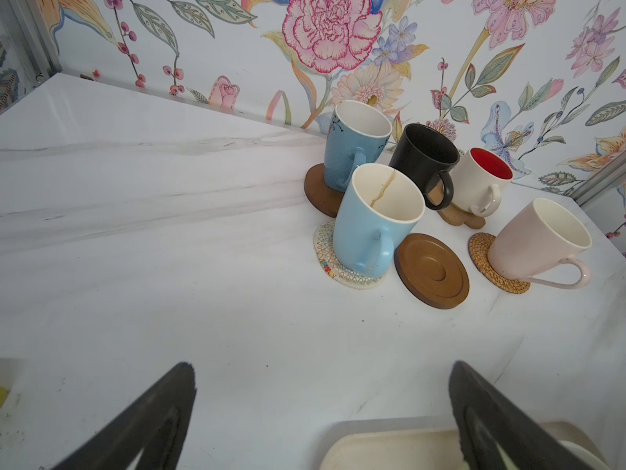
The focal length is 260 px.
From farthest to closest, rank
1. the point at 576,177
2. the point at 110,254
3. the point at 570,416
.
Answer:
the point at 576,177
the point at 570,416
the point at 110,254

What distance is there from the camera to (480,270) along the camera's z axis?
0.40 meters

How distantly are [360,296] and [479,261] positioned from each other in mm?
226

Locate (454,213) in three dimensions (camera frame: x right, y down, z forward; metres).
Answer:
(0.255, -0.037, 0.463)

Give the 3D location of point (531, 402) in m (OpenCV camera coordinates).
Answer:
(0.248, 0.178, 0.293)

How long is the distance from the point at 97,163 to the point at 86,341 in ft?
0.69

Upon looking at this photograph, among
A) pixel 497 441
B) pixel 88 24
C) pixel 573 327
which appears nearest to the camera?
pixel 497 441

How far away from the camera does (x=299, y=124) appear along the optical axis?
537 millimetres

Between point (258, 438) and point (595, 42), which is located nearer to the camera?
point (258, 438)

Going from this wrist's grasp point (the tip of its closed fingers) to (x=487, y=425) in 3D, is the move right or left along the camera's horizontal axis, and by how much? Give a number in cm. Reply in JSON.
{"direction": "right", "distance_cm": 4.6}

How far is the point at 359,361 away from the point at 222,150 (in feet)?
1.10

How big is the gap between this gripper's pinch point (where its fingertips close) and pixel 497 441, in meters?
0.05

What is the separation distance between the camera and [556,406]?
0.30 m

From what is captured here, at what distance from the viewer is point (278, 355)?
256 millimetres

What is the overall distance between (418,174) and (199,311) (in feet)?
1.04

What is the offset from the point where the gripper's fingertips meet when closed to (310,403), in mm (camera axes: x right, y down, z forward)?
(-6, 92, 142)

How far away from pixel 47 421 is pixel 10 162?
0.27 meters

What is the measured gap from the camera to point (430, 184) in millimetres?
377

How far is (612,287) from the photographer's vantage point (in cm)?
47.2

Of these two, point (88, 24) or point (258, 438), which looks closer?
point (258, 438)

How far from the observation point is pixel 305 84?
19.04 inches

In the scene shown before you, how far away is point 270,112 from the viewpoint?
51.7cm

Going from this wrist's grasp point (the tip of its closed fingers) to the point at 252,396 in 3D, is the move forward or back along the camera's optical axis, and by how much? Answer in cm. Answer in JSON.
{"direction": "forward", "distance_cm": 13.5}

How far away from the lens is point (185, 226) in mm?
312

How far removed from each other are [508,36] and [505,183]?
250 mm

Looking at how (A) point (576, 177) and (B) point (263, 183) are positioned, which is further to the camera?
(A) point (576, 177)

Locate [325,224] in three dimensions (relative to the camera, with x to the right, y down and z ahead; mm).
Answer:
(19, -15, 371)
